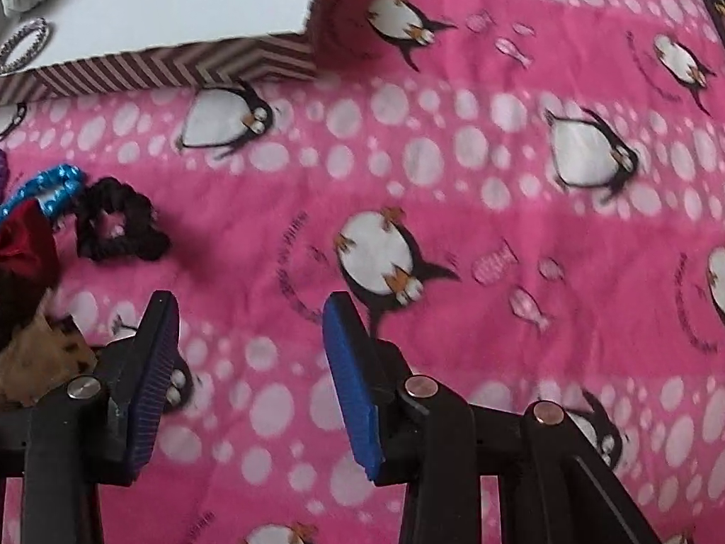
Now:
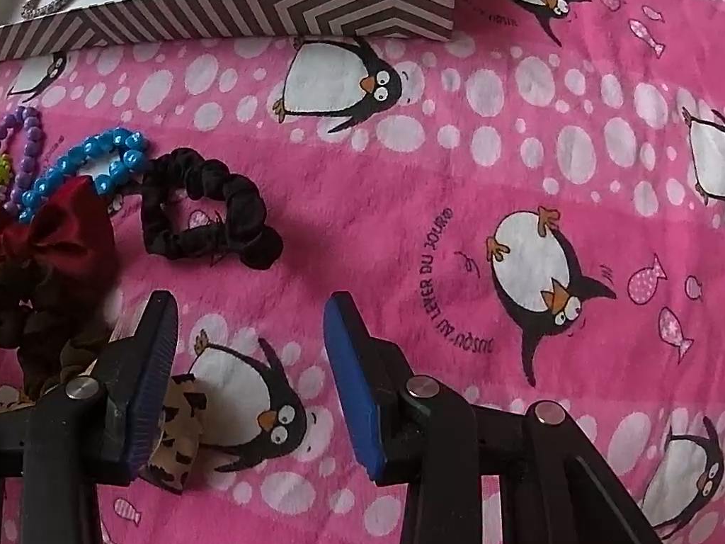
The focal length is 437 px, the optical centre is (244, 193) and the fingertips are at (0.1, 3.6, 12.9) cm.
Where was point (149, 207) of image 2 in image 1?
[80, 222]
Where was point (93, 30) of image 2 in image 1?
[45, 85]
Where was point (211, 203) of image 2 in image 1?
[120, 216]
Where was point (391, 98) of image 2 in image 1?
[266, 130]
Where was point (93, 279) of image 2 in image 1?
[41, 280]
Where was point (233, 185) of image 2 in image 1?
[131, 201]
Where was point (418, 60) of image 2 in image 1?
[289, 97]
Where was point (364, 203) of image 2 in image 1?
[239, 213]
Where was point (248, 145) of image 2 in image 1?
[156, 173]
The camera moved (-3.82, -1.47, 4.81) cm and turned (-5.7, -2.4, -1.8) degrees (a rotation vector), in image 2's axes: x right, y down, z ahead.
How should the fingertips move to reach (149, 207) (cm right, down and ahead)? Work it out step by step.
In image 1: (80, 222)
Lens distortion: too large to triangulate
Depth by eye ≈ 17.3 cm
Right of the camera = (x − centre x) × depth ÷ focal length = (149 − 244) × 17.3 ÷ 437 = -3.8 cm
Down from the camera = (y − centre y) × depth ÷ focal length = (207 − 193) × 17.3 ÷ 437 = 0.6 cm
From the fingertips = (right, down, depth) − fingertips = (-3.8, 0.6, 17.3) − (0.1, 3.6, 12.9) = (-3.9, -3.0, 4.4) cm
Is that point where the fingertips would close? no
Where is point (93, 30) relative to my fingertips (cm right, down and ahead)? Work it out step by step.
In image 1: (45, 85)
Lens distortion: too large to triangulate
Depth by eye ≈ 21.4 cm
Right of the camera ≈ -8.1 cm
Down from the camera ≈ -8.8 cm
From the fingertips = (right, down, depth) − fingertips = (-8.1, -8.8, 21.4) − (0.1, 3.6, 12.9) = (-8.2, -12.4, 8.5) cm
Is that point where the fingertips would close? no
